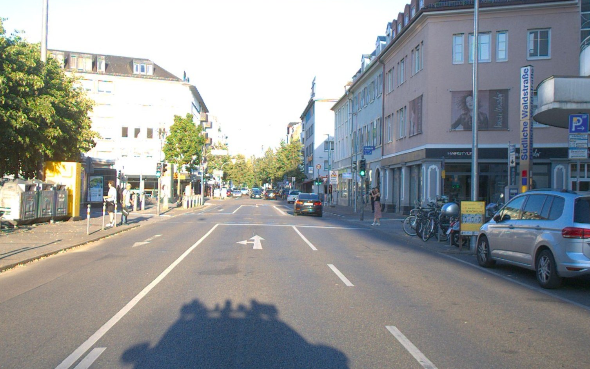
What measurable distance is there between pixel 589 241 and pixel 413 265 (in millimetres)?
3564

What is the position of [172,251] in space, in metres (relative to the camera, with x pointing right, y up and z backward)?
(-2.90, -1.52, -14.89)

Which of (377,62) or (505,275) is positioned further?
(377,62)

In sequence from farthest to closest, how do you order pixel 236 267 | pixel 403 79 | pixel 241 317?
pixel 403 79 > pixel 236 267 > pixel 241 317

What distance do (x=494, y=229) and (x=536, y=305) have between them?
4610mm

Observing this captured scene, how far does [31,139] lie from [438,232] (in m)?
15.5

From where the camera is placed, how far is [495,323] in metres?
7.56

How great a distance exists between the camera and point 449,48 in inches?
1401

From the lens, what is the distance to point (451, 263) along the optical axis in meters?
13.7

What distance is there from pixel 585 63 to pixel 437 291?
37.7ft

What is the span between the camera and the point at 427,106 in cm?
3592

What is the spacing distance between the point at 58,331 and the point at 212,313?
5.89ft

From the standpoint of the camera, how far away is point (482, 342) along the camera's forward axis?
6557 millimetres

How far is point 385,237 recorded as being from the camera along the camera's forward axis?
66.7 feet

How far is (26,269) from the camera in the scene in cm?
1209

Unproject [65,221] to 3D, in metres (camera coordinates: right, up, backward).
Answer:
(-9.28, -1.42, -25.20)

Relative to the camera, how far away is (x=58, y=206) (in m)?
25.1

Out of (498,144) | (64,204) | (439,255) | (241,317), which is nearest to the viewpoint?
(241,317)

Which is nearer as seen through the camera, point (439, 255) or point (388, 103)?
point (439, 255)

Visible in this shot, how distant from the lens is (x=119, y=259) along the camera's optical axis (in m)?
13.4

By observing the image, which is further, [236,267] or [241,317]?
[236,267]

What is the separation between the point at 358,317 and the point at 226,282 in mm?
3144

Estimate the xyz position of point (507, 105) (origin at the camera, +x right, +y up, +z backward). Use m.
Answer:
(11.46, 4.05, -34.66)
